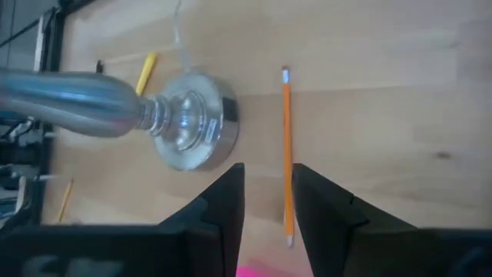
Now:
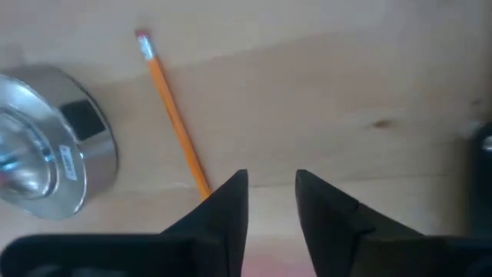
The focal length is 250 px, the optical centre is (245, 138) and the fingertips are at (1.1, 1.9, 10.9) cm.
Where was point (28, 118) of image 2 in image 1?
[203, 99]
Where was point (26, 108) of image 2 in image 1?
[204, 93]
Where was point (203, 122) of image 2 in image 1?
[305, 130]
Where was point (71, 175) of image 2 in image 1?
[208, 139]
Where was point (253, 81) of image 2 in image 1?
[350, 107]
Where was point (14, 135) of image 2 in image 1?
[194, 107]
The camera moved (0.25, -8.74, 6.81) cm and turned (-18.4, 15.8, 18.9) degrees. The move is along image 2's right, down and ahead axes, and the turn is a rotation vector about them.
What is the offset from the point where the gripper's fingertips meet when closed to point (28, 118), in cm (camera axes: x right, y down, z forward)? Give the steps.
In image 1: (203, 99)
Lens distortion: small
With the camera's turn undone = (203, 99) rotated by (18.4, -15.8, -18.9) degrees = (90, 34)
Parallax in y = 34 − 118 = -84 px
Pixels from centre = 34 − 138 = -104 px
Depth = (focal length × move down − pixels from centre × move ahead) ÷ parallax = (250 × (-8.74) − (-104) × 6.81) ÷ (-84) = (-2185 − (-708.24)) ÷ (-84) = -1476.76 ÷ (-84) = 17.6 cm
Right of the camera ≈ -15.5 cm
Down from the camera ≈ -1.4 cm
Offset = (right, down, depth) − fingertips = (-15.5, -1.4, 17.6) − (1.1, 1.9, 10.9) = (-16.6, -3.3, 6.7) cm
Would closing now pinch that exact spot? no
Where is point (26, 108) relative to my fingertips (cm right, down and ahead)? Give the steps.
In image 1: (204, 93)
Lens distortion: small
With the camera's turn undone = (204, 93) rotated by (18.4, -15.8, -18.9) degrees = (88, 26)
Parallax in y = 26 − 108 = -82 px
Pixels from centre = 26 − 138 = -112 px
Depth = (focal length × move down − pixels from centre × move ahead) ÷ parallax = (250 × (-8.74) − (-112) × 6.81) ÷ (-82) = (-2185 − (-762.72)) ÷ (-82) = -1422.28 ÷ (-82) = 17.3 cm
Right of the camera = (x − centre x) × depth ÷ focal length = (26 − 245) × 17.3 ÷ 250 = -15.2 cm
Down from the camera = (y − centre y) × depth ÷ focal length = (108 − 138) × 17.3 ÷ 250 = -2.1 cm
Offset = (right, down, depth) − fingertips = (-15.2, -2.1, 17.3) − (1.1, 1.9, 10.9) = (-16.3, -4.0, 6.4) cm
Would closing now pinch that exact spot? no
